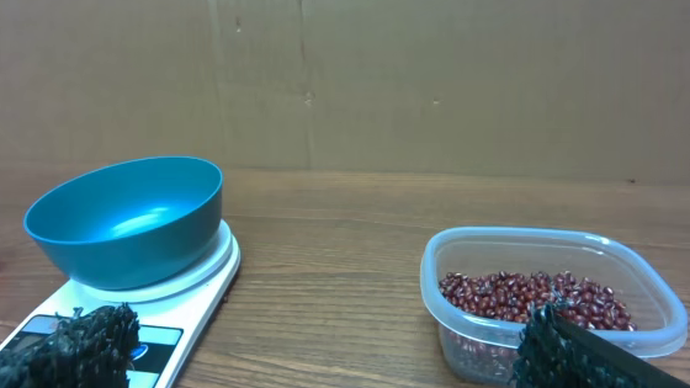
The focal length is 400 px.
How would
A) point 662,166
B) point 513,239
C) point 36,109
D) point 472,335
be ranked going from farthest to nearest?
point 36,109 → point 662,166 → point 513,239 → point 472,335

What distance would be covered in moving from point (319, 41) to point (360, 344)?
422 mm

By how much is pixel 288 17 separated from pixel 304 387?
0.48 m

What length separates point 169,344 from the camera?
0.31 metres

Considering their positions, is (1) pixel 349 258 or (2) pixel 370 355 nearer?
(2) pixel 370 355

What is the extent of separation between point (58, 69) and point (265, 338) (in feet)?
2.07

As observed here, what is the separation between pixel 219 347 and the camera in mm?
330

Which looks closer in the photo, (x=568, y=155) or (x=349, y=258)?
(x=349, y=258)

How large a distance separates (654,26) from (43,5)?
2.895ft

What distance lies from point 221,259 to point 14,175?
565 millimetres

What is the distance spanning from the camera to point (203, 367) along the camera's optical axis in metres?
0.31

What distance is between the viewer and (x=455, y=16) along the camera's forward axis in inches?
20.75

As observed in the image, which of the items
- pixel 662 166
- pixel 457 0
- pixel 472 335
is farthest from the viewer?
pixel 662 166

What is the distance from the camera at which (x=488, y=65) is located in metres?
0.55

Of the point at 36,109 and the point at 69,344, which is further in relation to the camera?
the point at 36,109

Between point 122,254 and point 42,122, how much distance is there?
1.946ft

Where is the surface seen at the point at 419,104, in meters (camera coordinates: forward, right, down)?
(0.583, 0.108, -0.131)

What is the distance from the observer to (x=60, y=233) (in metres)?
0.36

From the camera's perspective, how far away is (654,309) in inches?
10.67

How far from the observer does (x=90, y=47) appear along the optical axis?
635 mm

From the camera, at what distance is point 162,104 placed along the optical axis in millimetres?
655

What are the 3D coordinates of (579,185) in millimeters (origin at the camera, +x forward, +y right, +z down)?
(570, 330, -12)

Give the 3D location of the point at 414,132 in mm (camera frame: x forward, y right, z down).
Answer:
(602, 104, -93)
